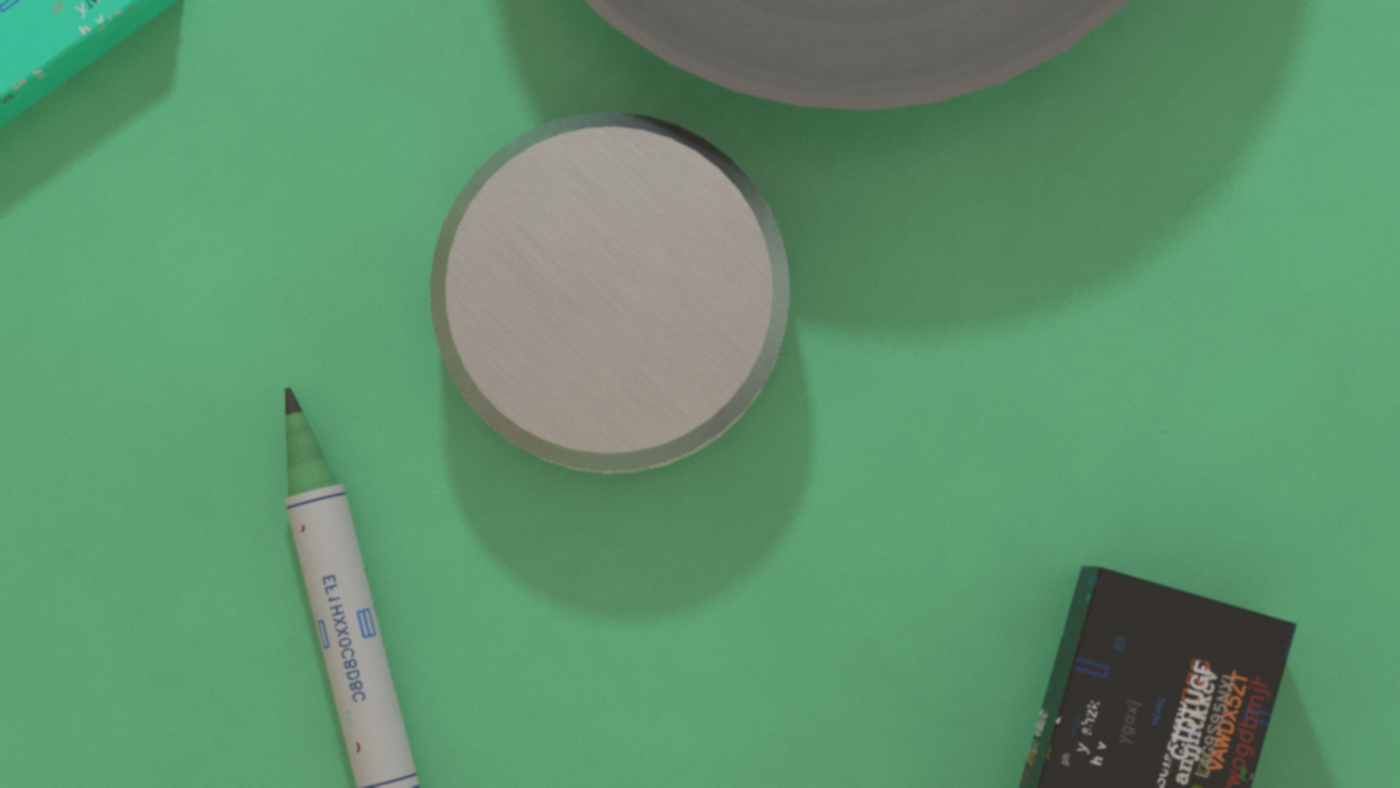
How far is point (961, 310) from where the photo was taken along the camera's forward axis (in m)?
0.875

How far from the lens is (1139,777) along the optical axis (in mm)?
830

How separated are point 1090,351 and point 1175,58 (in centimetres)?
7.5

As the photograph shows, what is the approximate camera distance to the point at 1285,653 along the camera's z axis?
2.727 ft

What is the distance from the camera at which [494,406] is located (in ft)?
2.753

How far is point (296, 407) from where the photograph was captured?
86.5cm

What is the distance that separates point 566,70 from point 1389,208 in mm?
204

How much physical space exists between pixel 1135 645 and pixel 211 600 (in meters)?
0.224

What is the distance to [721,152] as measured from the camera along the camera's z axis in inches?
33.29

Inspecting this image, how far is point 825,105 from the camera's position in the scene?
0.827m

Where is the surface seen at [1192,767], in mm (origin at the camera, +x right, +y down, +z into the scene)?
(114, 87, 830)

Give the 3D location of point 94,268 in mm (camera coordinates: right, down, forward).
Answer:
(-148, -31, 876)

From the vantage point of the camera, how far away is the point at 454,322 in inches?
33.07

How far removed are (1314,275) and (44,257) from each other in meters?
0.311

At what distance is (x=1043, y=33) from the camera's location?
83.9cm

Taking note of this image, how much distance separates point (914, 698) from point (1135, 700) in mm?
63

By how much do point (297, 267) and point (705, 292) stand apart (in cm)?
10.6

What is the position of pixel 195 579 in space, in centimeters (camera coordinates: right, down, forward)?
(-12.3, 4.5, 87.2)
